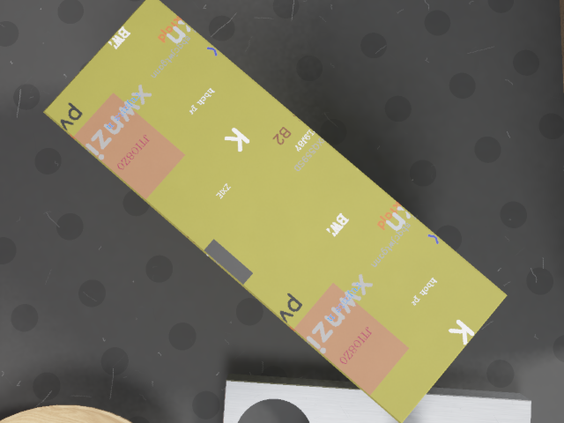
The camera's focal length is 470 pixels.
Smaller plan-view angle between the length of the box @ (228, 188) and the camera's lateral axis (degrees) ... 41°
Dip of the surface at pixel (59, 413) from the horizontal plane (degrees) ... 42°
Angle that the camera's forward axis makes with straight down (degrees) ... 4°
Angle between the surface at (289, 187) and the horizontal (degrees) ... 0°
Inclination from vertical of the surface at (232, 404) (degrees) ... 90°
